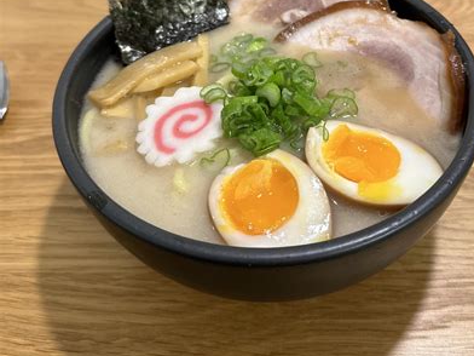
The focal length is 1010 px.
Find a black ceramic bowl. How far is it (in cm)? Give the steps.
Position in the image: (267, 260)
Endpoints: (71, 181), (452, 195)
Size in the image = √((452 - 71)² + (195 - 181)²) = 381 px
Real size ≈ 14.8 cm
Depth = focal length · real size / size in the image = 1010 · 14.8 / 381 = 39.2 cm
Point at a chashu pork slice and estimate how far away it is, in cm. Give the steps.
Position in the image: (392, 50)
Endpoints: (312, 13), (462, 89)
Size in the image = √((462 - 312)² + (89 - 13)²) = 168 px
Real size ≈ 7.9 cm
Depth = focal length · real size / size in the image = 1010 · 7.9 / 168 = 47.5 cm
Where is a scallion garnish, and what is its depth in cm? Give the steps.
Position in the image: (272, 97)
Endpoints: (203, 87), (356, 114)
Size in the image = √((356 - 203)² + (114 - 87)²) = 155 px
Real size ≈ 7.0 cm
Depth = focal length · real size / size in the image = 1010 · 7.0 / 155 = 45.6 cm
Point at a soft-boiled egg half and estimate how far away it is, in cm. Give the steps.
Position in the image: (370, 164)
Endpoints: (306, 145), (434, 182)
Size in the image = √((434 - 306)² + (182 - 145)²) = 133 px
Real size ≈ 5.7 cm
Depth = focal length · real size / size in the image = 1010 · 5.7 / 133 = 43.3 cm
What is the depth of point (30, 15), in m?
0.629
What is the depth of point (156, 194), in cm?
43.5
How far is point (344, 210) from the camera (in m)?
0.424
